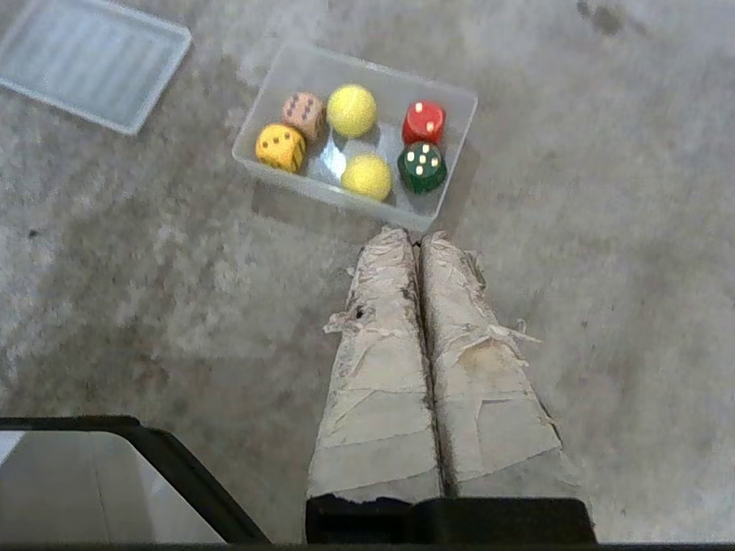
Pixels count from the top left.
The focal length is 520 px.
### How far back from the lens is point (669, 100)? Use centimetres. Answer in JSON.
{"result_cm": 70.6}

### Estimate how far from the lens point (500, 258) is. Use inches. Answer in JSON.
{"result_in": 26.0}

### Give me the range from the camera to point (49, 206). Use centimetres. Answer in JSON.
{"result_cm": 71.7}

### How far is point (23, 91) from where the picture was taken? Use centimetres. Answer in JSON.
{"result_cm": 76.4}

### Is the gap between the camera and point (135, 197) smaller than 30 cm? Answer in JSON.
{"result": false}

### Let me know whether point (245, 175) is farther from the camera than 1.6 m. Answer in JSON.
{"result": false}

